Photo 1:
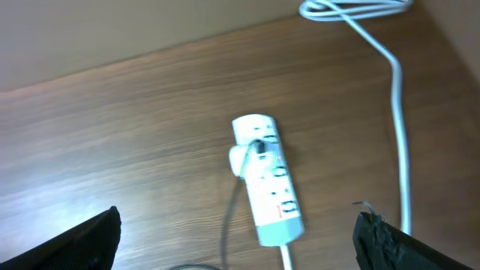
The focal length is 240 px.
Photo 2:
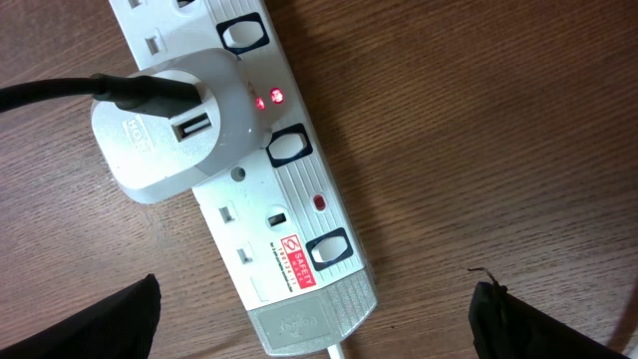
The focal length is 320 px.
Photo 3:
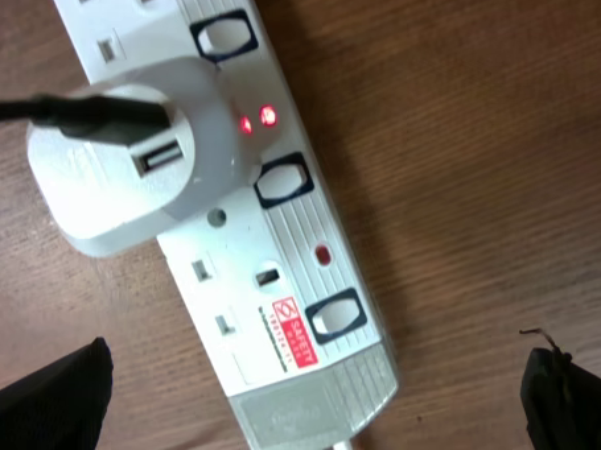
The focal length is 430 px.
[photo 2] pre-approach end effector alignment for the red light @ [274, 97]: Left 2.0 cm, up 4.3 cm.
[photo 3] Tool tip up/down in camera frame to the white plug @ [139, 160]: Up.
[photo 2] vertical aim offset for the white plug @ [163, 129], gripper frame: Up 3.8 cm.
